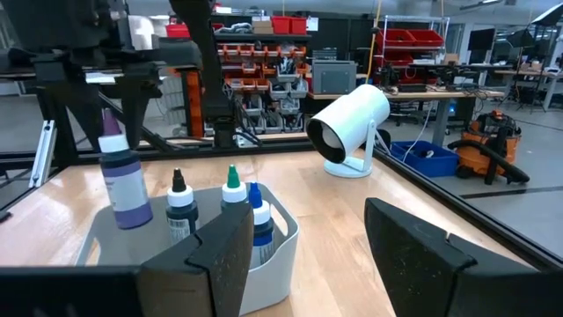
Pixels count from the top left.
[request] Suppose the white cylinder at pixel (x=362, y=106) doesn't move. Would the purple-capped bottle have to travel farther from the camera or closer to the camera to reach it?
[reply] farther
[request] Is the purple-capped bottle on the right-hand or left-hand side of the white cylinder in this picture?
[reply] left
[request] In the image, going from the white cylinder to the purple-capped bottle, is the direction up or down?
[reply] down
